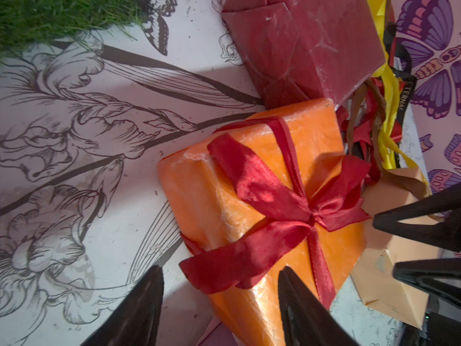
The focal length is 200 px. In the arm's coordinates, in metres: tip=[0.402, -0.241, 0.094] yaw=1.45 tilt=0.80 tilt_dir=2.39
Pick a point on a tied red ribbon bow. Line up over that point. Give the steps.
Tied red ribbon bow: at (239, 263)
Going straight down, the gripper lands at: (212, 270)
Gap right in the image ≈ 0.012 m
Gap up in the image ≈ 0.004 m
Image right, in the arm's axes = (cos(yaw), sin(yaw)) = (cos(1.45), sin(1.45)) = (0.121, 0.993)
Image up, in the arm's axes = (-sin(yaw), cos(yaw)) = (-0.993, 0.121)
Move = gap right · image right + gap up · image up = 0.012 · (0.121, 0.993) + 0.004 · (-0.993, 0.121) = (-0.003, 0.012) m
New position = tip + move = (0.402, -0.241) + (-0.003, 0.012) = (0.399, -0.229) m
Distance to move = √((-0.003)² + 0.012²) = 0.012 m
Lined up before the move (within 0.02 m)? 0.012 < 0.02, so yes
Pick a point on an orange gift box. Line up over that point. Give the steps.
Orange gift box: at (215, 217)
Going straight down, the gripper lands at: (212, 270)
Gap right in the image ≈ 0.001 m
Gap up in the image ≈ 0.025 m
Image right, in the arm's axes = (cos(yaw), sin(yaw)) = (cos(1.45), sin(1.45)) = (0.121, 0.993)
Image up, in the arm's axes = (-sin(yaw), cos(yaw)) = (-0.993, 0.121)
Move = gap right · image right + gap up · image up = 0.001 · (0.121, 0.993) + 0.025 · (-0.993, 0.121) = (-0.025, 0.004) m
New position = tip + move = (0.402, -0.241) + (-0.025, 0.004) = (0.377, -0.237) m
Distance to move = √((-0.025)² + 0.004²) = 0.025 m
Lined up before the move (within 0.02 m)? 0.025 ≥ 0.02, so no
